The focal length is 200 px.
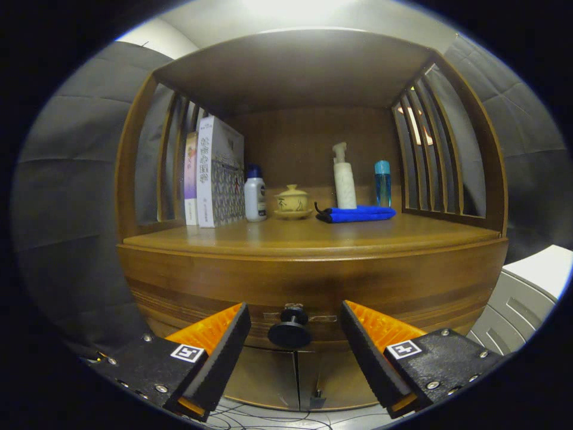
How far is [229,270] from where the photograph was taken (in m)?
0.185

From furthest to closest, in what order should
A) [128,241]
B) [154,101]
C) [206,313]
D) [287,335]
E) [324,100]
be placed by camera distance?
[324,100], [154,101], [128,241], [206,313], [287,335]

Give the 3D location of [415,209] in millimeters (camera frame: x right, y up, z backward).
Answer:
(307, 17, -396)

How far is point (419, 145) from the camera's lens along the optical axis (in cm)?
34.4

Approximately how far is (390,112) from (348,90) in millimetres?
164

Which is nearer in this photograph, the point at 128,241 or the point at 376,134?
the point at 128,241

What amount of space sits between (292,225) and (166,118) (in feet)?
1.207

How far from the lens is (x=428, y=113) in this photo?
0.259 meters

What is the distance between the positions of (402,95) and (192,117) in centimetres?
53.6

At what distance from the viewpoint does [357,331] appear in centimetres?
9.4

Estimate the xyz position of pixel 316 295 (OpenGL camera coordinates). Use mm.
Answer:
(28, -88, -170)

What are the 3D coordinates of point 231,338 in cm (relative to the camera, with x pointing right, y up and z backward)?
(-3.4, -8.6, -9.3)

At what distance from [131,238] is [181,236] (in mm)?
91

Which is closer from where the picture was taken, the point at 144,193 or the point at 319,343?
the point at 319,343

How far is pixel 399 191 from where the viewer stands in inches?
18.89

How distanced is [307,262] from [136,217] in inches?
11.32

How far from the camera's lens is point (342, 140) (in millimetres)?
494

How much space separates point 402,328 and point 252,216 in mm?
359

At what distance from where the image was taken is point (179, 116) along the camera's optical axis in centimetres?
34.3

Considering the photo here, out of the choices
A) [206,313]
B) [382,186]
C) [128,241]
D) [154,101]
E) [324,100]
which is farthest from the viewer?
[324,100]

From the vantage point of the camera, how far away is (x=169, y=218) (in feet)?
1.142

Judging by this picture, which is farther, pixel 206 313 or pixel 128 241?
pixel 128 241

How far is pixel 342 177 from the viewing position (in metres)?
0.427
